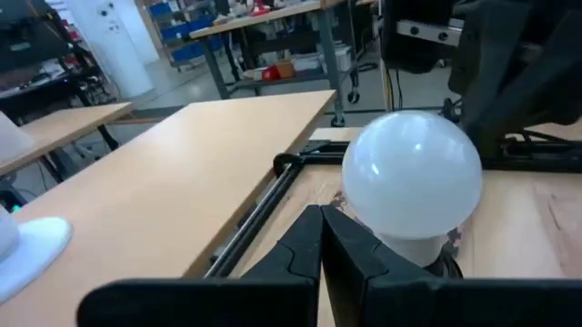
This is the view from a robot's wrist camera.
Euclidean distance the surface at (537, 187) to the surface at (216, 274) (cm)	52
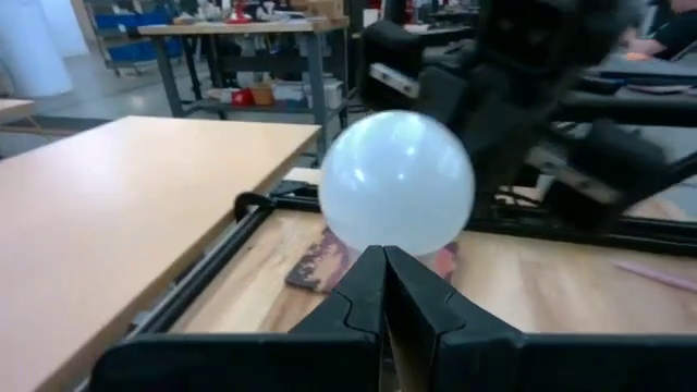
Euclidean distance the surface at (527, 100) to the surface at (306, 105) (cm)	248
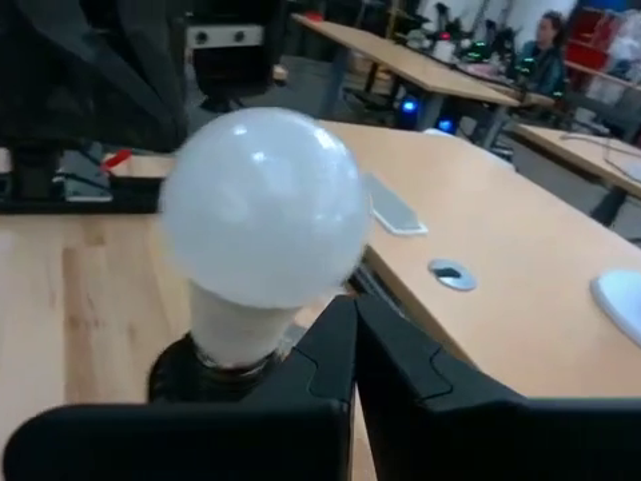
Euclidean distance the surface at (15, 227) to the surface at (610, 167) (cm)	158
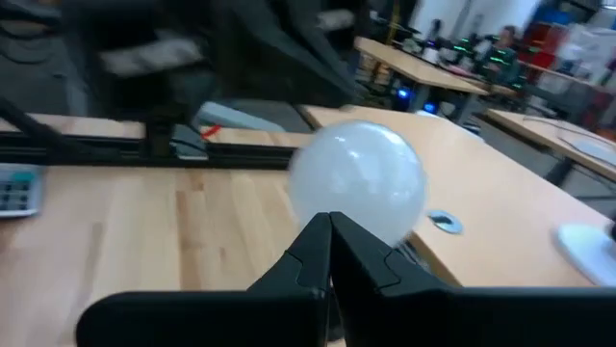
Euclidean distance the surface at (463, 198) to the surface at (36, 162) (cm)	85
